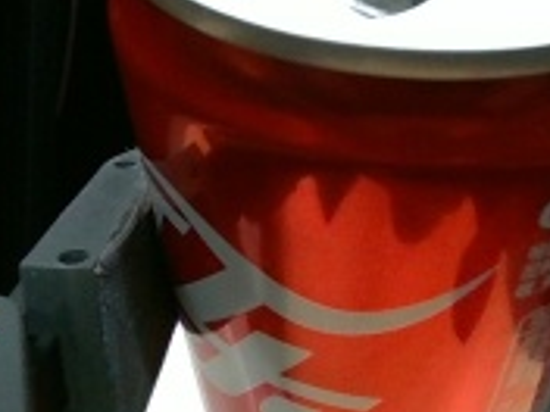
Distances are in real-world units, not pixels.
Q1. I'd like to know the distance between the spot at pixel 460,366 and the spot at pixel 498,407. A rough figure will do.
A1. 0.01 meters

Q2. Has the spot at pixel 479,335 got more than 0.16 meters of space between it and the camera? Answer yes or no.
A2. no

Q3. Let me know how far beyond the spot at pixel 520,157 the spot at pixel 7,123 sits along the viewing direction. A rough figure will do.
A3. 1.37 meters

